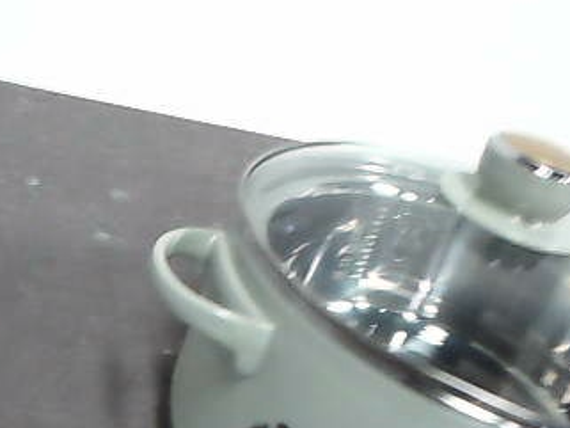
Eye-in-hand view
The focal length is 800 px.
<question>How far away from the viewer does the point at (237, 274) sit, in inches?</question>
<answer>12.7 inches</answer>
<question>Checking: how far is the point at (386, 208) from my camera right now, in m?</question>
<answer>0.450 meters</answer>
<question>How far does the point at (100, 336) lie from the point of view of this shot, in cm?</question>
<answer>46.0 centimeters</answer>
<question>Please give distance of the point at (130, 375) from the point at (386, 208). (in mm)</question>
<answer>169 millimeters</answer>
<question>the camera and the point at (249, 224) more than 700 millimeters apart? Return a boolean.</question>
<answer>false</answer>
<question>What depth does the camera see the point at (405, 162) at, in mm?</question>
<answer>460 millimeters</answer>
